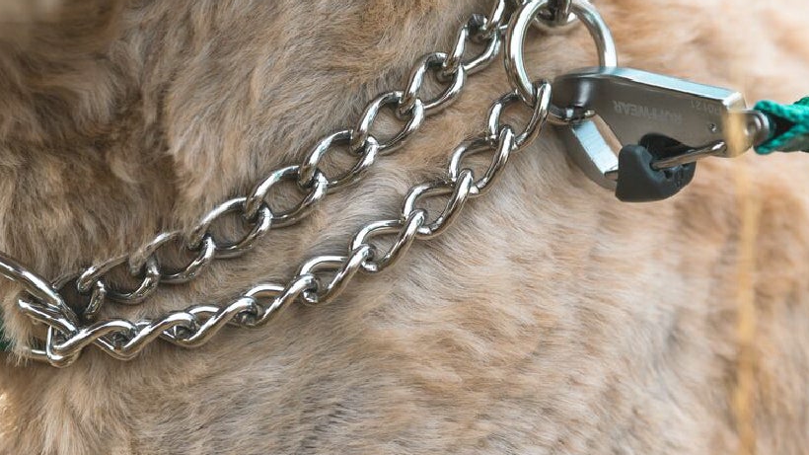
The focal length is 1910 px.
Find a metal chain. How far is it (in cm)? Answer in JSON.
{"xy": [316, 186], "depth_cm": 43.8}
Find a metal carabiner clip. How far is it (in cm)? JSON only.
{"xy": [649, 127], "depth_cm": 44.0}
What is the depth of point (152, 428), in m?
0.441
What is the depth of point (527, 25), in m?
0.445
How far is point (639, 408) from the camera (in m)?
0.456
